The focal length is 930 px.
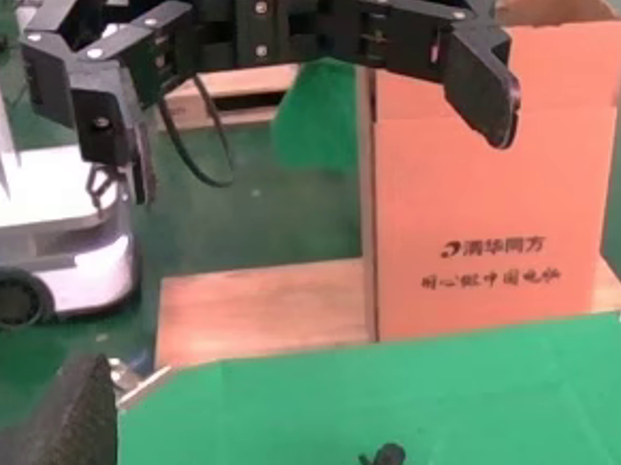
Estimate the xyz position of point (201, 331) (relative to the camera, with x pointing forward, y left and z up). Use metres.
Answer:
(2.207, 0.256, -0.238)

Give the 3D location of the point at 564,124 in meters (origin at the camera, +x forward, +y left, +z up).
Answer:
(1.529, -0.416, 0.174)

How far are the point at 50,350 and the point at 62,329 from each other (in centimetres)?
8.9

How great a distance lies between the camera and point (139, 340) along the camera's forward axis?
7.527 feet

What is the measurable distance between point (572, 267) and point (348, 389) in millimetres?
879

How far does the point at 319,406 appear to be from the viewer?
35.21 inches

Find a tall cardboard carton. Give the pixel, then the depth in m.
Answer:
(496, 173), 1.574 m

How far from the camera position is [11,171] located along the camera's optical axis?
2279 millimetres

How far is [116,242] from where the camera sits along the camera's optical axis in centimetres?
233.6

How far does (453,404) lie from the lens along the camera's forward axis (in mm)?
881

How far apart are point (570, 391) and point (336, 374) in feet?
0.77

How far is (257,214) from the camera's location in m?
2.76

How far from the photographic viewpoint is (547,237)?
163.8 centimetres

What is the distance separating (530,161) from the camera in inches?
61.56
